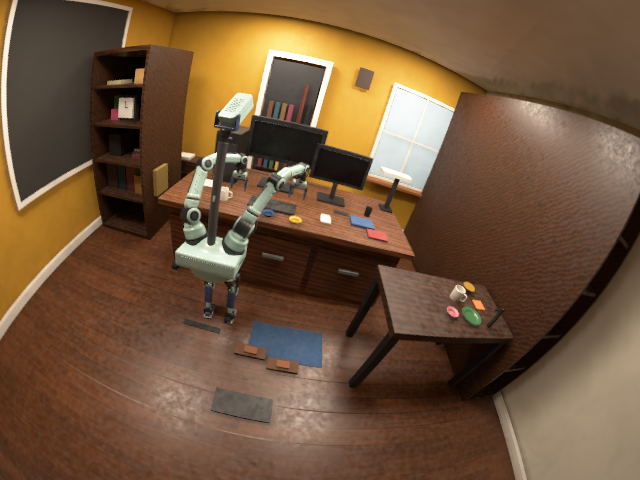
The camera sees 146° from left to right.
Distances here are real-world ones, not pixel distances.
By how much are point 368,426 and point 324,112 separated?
3540mm

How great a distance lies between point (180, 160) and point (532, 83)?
4119 mm

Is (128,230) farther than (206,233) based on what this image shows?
Yes

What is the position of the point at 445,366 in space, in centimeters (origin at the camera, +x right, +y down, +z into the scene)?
(123.0, 124.0, 203.0)

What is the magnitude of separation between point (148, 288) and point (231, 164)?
4.579ft

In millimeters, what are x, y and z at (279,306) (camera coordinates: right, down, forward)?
(-371, 610, 2226)

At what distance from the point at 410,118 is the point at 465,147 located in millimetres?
910

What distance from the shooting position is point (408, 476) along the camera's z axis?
1.118 metres

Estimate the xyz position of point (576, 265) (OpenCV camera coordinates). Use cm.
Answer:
(168.0, 16.7, 101.9)

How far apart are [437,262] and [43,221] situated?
4399 mm

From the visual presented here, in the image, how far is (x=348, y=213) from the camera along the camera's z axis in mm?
2345

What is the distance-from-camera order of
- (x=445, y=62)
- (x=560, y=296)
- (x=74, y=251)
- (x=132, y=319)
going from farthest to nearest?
(x=445, y=62)
(x=74, y=251)
(x=132, y=319)
(x=560, y=296)

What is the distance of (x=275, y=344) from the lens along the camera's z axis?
73.54 inches

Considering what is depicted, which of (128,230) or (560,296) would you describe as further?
(128,230)

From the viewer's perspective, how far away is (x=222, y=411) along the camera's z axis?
128.8cm

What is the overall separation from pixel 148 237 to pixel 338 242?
213.2 centimetres

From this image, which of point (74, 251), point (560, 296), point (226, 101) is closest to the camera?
point (560, 296)

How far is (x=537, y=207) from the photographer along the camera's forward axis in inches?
56.96

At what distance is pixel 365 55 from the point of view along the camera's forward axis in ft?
8.735

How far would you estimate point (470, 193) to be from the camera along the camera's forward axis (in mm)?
2385

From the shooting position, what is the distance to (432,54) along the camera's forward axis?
235.2 cm

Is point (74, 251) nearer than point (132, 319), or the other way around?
point (132, 319)

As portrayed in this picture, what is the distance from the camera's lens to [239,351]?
1.700 metres
